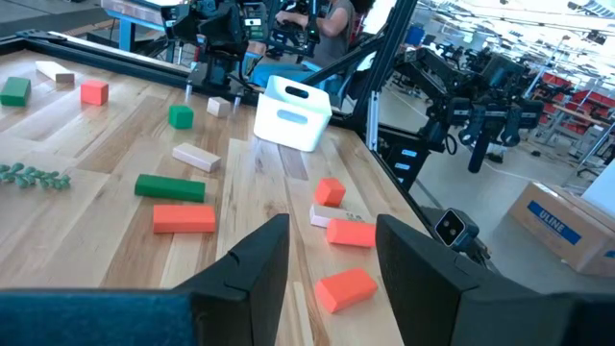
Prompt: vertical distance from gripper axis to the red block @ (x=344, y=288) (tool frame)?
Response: Roughly 15.5 centimeters down.

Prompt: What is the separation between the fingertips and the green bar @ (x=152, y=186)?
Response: Around 30.8 centimeters, I'd say.

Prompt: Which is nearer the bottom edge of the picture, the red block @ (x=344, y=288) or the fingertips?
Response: The red block @ (x=344, y=288) is closer to the bottom edge than the fingertips.

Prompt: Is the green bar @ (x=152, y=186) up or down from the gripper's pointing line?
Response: Move the gripper down.

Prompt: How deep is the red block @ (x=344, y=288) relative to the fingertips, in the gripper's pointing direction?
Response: Around 15.5 centimeters to go.

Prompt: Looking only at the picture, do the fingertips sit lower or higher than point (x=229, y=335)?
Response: The fingertips are higher in the picture.

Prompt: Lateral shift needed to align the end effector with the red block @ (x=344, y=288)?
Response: About 2.4 centimeters to the right.

